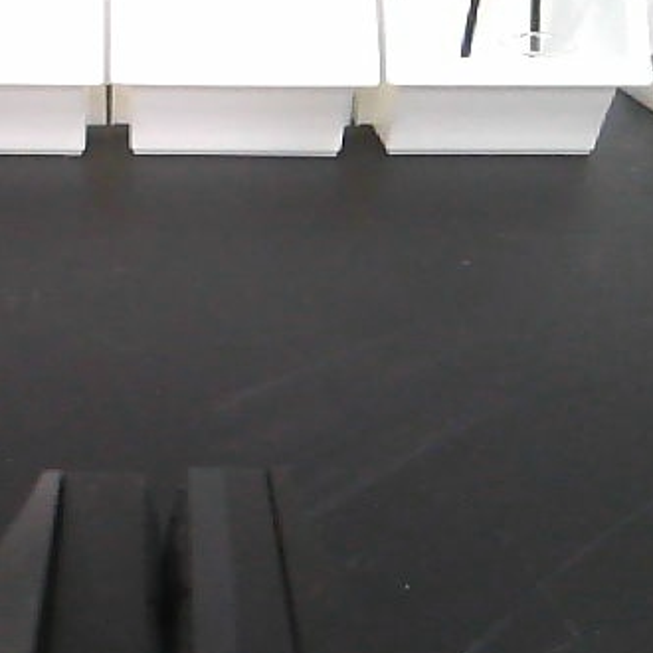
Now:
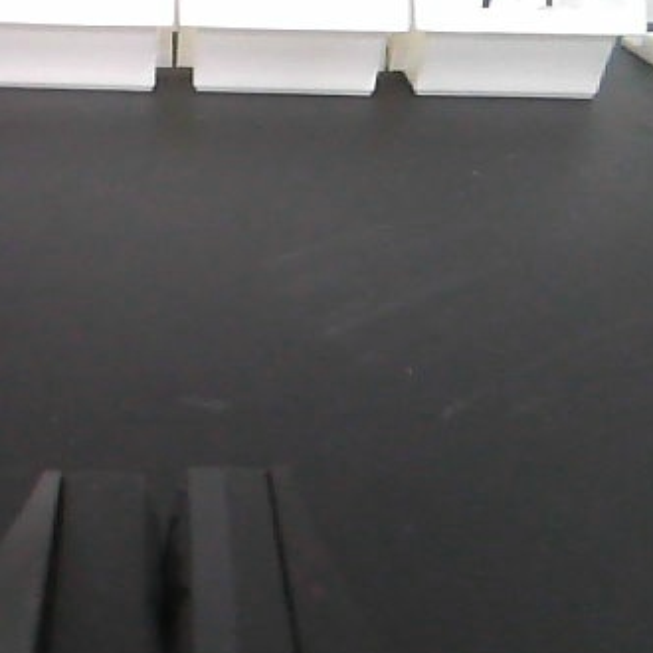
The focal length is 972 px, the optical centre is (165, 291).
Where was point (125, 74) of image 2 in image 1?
[50, 136]
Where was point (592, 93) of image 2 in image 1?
[590, 149]
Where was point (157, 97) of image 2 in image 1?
[88, 163]
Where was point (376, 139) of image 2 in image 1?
[346, 215]
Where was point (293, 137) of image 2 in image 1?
[248, 215]
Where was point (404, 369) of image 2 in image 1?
[396, 573]
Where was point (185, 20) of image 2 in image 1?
[116, 77]
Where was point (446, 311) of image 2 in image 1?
[444, 473]
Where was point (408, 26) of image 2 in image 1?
[378, 80]
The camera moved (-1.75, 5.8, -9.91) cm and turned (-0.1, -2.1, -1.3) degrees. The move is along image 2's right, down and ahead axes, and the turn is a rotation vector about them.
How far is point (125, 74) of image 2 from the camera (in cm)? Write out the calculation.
In image 1: (50, 136)
Lens distortion: small
With the camera's turn undone = (50, 136) rotated by (0.1, 2.1, 1.3) degrees = (90, 133)
Disparity in y = 133 - 74 = 59 px
Pixels from centre = 133 - 291 = -158 px
Depth = (focal length * move down - pixels from centre * move ahead) / disparity = (972 * 5.8 - (-158) * (-9.91)) / 59 = (5637.6 - 1565.78) / 59 = 4071.82 / 59 = 69.0 cm
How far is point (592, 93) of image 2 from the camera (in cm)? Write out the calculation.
In image 1: (590, 149)
Lens distortion: small
With the camera's turn undone = (590, 149) rotated by (0.1, 2.1, 1.3) degrees = (636, 155)
Disparity in y = 155 - 93 = 62 px
Pixels from centre = 155 - 291 = -136 px
Depth = (focal length * move down - pixels from centre * move ahead) / disparity = (972 * 5.8 - (-136) * (-9.91)) / 62 = (5637.6 - 1347.76) / 62 = 4289.84 / 62 = 69.2 cm
